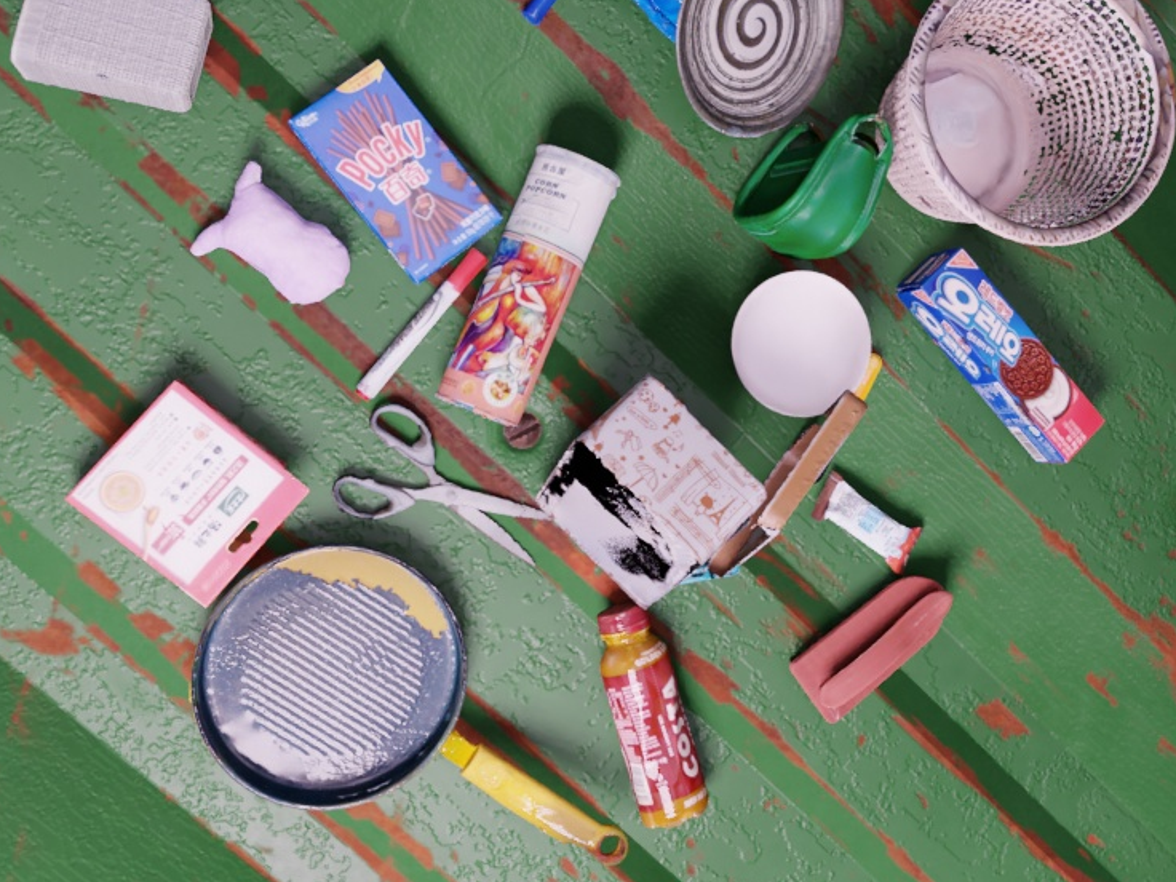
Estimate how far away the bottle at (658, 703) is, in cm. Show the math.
Edges: (618, 606), (680, 824)
Actual size ≈ 18.1 cm
Size in the image = √((680 - 618)² + (824 - 606)²) = 227 px
Focal length ≈ 1470 px
Depth = focal length × actual size / size in the image = 1470 × 18.1 / 227 = 117.2 cm
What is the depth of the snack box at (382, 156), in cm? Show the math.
Edges: (332, 89), (461, 252)
Actual size ≈ 16.2 cm
Size in the image = √((461 - 332)² + (252 - 89)²) = 208 px
Depth = focal length × actual size / size in the image = 1470 × 16.2 / 208 = 114.5 cm
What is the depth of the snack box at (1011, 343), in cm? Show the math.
Edges: (921, 262), (1079, 452)
Actual size ≈ 21.4 cm
Size in the image = √((1079 - 921)² + (452 - 262)²) = 247 px
Depth = focal length × actual size / size in the image = 1470 × 21.4 / 247 = 127.4 cm
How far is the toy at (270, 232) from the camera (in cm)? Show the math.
Edges: (228, 206), (344, 284)
Actual size ≈ 10.5 cm
Size in the image = √((344 - 228)² + (284 - 206)²) = 140 px
Depth = focal length × actual size / size in the image = 1470 × 10.5 / 140 = 110.2 cm
